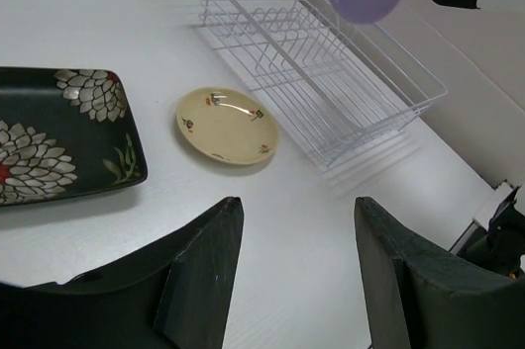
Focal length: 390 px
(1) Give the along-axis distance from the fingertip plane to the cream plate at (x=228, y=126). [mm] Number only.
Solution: 319
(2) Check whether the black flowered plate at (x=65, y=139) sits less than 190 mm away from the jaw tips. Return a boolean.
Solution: False
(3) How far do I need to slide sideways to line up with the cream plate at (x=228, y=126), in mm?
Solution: 116 left
